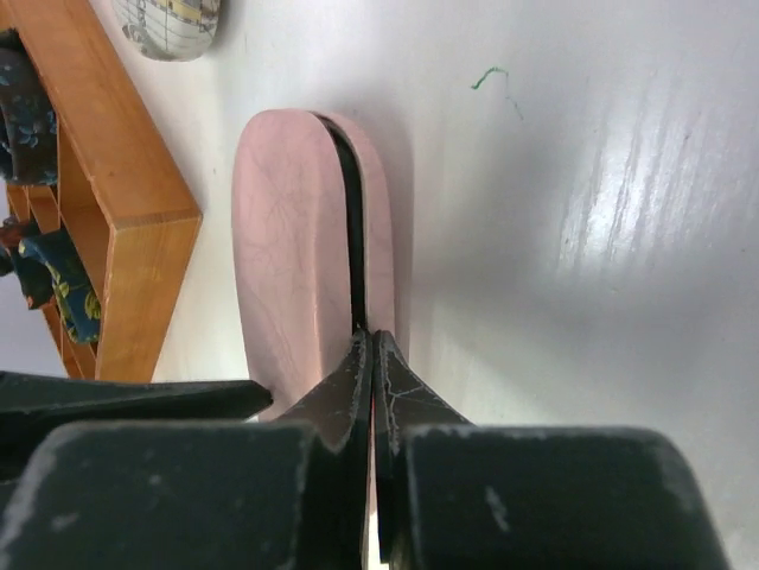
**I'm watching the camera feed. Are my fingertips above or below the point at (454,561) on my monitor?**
above

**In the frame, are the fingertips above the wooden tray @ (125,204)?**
no

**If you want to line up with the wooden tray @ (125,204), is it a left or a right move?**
left

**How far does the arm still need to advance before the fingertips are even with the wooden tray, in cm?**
10.7 cm

